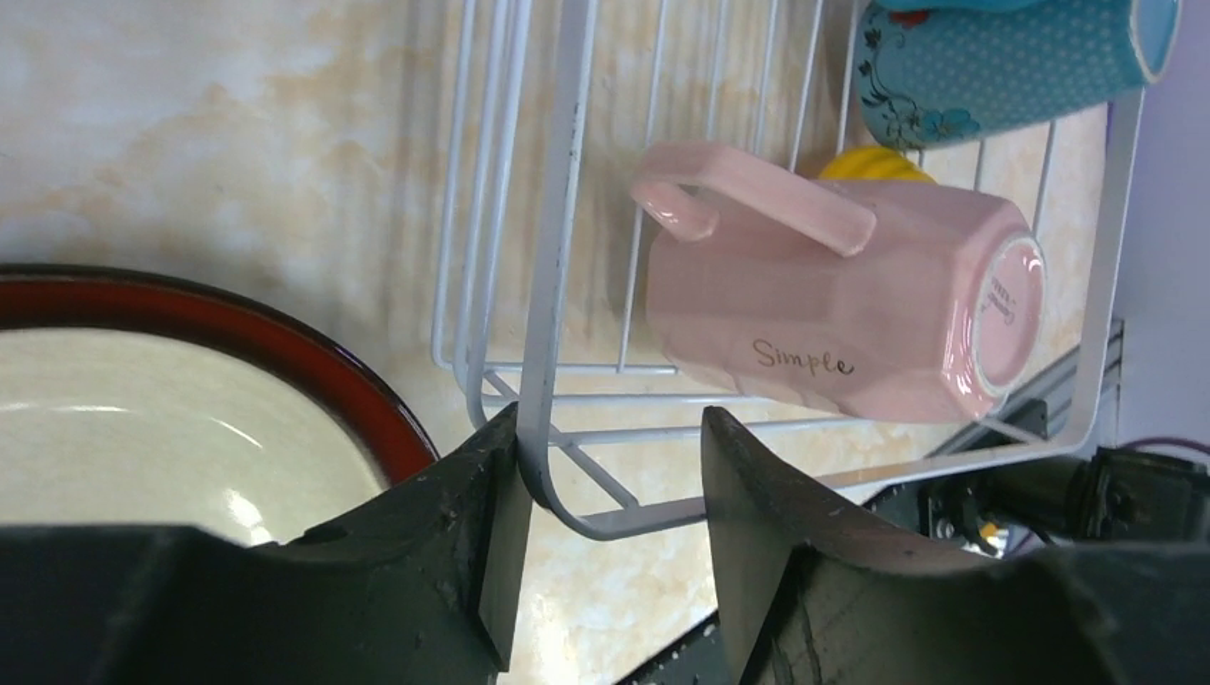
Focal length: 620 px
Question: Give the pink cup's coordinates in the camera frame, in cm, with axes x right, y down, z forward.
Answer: [6.5, -1.4, 17.3]

